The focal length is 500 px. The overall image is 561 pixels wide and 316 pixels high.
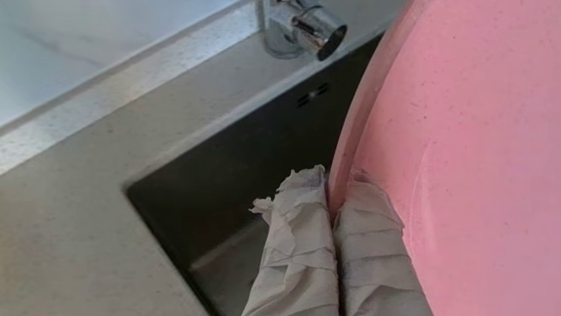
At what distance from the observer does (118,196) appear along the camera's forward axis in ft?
1.68

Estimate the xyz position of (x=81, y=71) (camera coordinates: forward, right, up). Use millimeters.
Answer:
(540, -215, 91)

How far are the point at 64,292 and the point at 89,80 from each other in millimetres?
235

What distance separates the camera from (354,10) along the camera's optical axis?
2.136ft

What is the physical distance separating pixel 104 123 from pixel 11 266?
189mm

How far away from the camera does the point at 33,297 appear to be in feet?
1.46

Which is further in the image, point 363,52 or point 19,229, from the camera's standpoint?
point 363,52

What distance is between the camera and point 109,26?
53.2 cm

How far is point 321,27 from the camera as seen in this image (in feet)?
1.72

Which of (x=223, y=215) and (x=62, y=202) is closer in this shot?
(x=62, y=202)

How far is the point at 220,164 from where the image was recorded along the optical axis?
594 millimetres

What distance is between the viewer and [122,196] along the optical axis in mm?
512

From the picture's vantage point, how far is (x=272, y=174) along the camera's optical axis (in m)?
0.66

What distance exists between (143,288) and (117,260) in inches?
1.68

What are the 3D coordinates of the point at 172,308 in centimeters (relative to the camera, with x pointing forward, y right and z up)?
(43.0, -9.7, -13.5)

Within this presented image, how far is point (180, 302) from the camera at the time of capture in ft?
1.42

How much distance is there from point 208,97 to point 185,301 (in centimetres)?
25.4

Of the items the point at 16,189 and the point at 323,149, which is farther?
the point at 323,149

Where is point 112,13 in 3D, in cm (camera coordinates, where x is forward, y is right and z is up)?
(52.6, -17.4, 14.8)

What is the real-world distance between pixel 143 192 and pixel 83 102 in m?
0.12

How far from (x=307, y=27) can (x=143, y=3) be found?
0.18 metres
